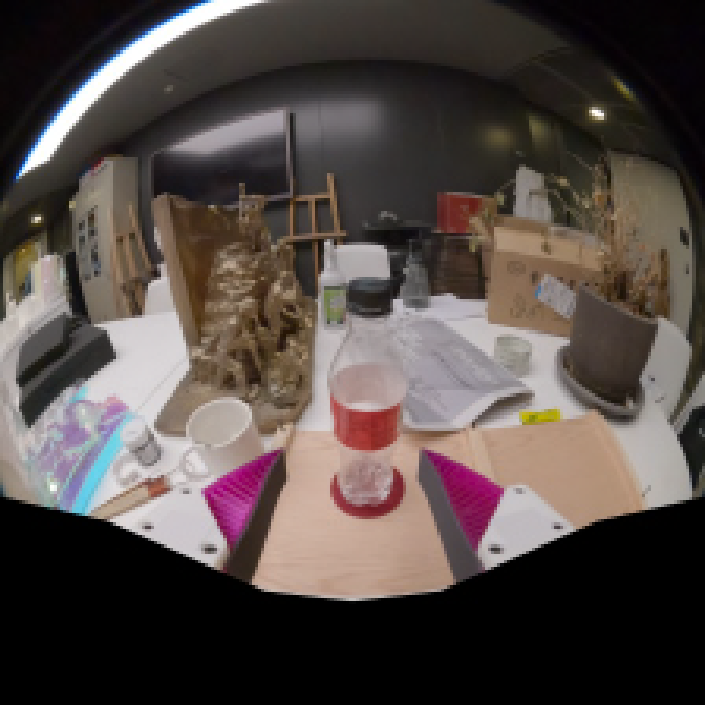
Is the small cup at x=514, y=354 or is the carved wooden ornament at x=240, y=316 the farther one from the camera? The small cup.
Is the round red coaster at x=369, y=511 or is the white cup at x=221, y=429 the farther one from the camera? The white cup.
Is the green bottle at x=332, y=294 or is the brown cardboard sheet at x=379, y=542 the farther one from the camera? The green bottle.
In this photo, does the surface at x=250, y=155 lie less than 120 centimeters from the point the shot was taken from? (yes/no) No.
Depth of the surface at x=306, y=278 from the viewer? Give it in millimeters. Approx. 2312 millimeters.
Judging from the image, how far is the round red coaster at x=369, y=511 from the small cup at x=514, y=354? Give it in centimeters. Approx. 39.1 centimeters.
